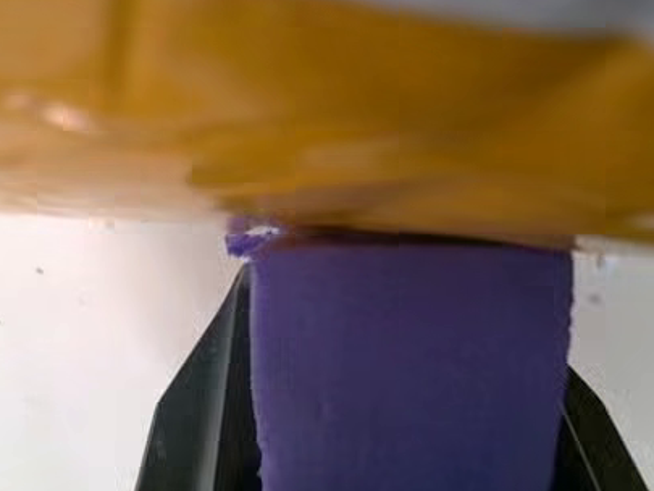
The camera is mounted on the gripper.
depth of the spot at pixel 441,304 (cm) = 5.4
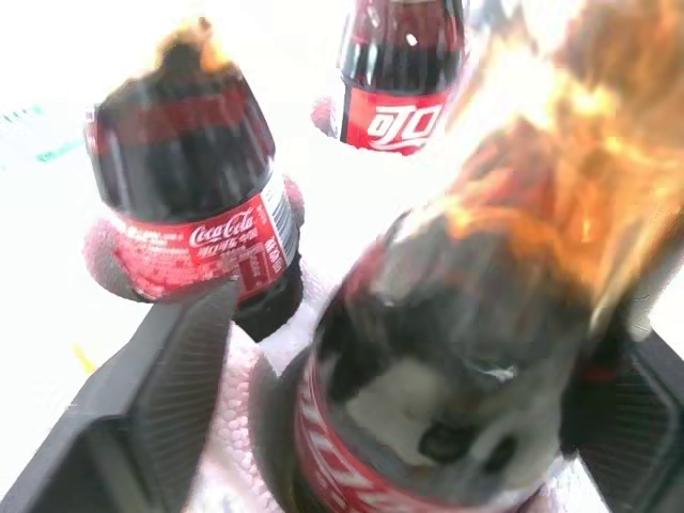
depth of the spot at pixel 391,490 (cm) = 6.8
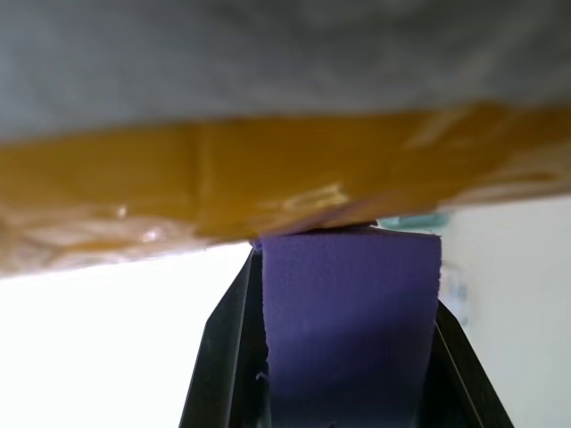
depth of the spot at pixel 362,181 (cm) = 5.4
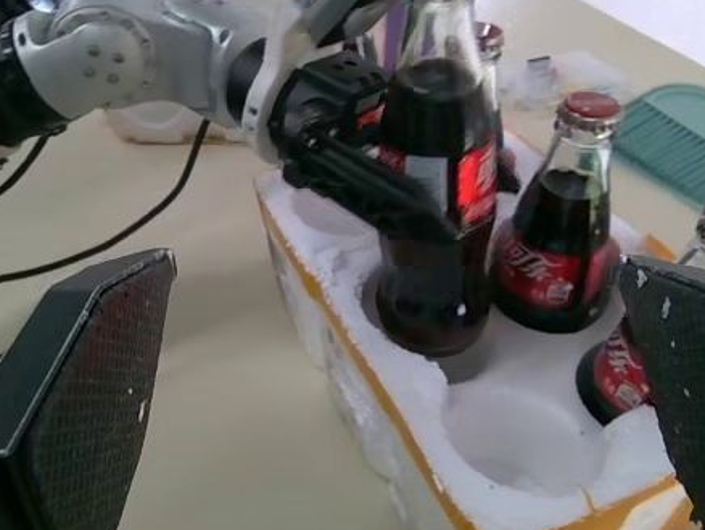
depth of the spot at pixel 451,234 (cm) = 26.7
